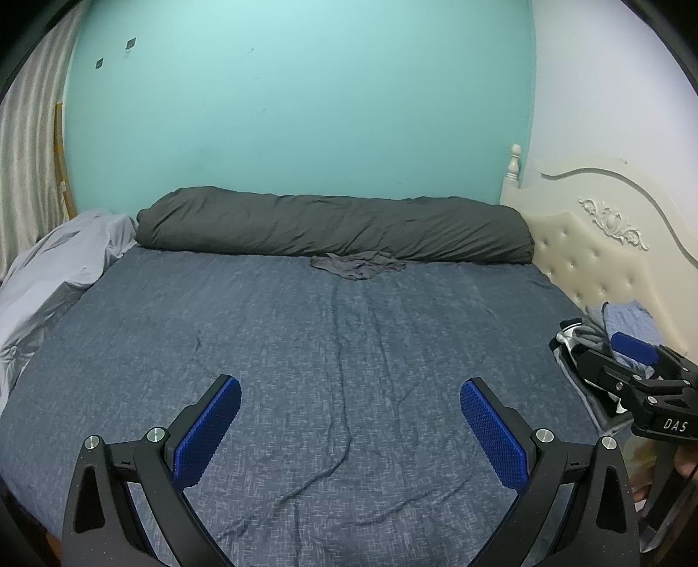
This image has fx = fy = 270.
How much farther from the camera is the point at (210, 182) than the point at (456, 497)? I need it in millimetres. 770 millimeters
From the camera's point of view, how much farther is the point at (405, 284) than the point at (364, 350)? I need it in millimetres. 271 millimeters
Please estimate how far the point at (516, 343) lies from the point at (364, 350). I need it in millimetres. 453 millimeters
